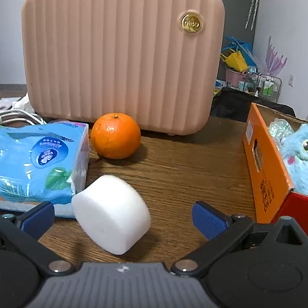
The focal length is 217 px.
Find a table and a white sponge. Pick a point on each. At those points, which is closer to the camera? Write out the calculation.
Table: at (183, 164), depth ≈ 27.9 cm
White sponge: at (112, 221), depth ≈ 14.3 cm
Compare the depths: 14.3 < 27.9
Closer: white sponge
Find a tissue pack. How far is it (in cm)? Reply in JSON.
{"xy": [21, 168], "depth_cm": 18.0}
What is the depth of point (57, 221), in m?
0.195
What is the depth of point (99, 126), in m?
0.264
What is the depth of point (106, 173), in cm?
25.8
